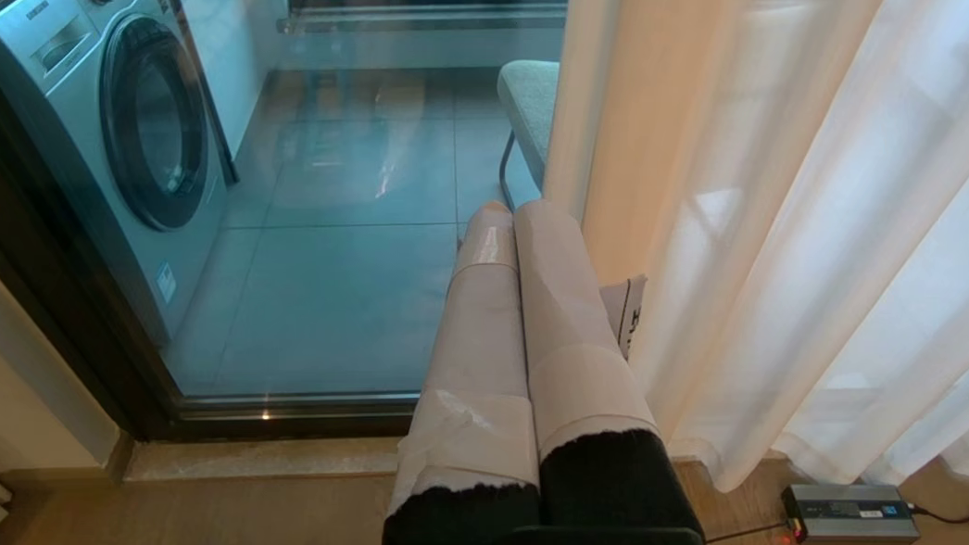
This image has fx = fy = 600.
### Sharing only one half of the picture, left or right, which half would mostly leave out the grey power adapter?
Left

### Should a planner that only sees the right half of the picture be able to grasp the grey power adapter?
Yes

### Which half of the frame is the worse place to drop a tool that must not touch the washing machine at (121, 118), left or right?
Left

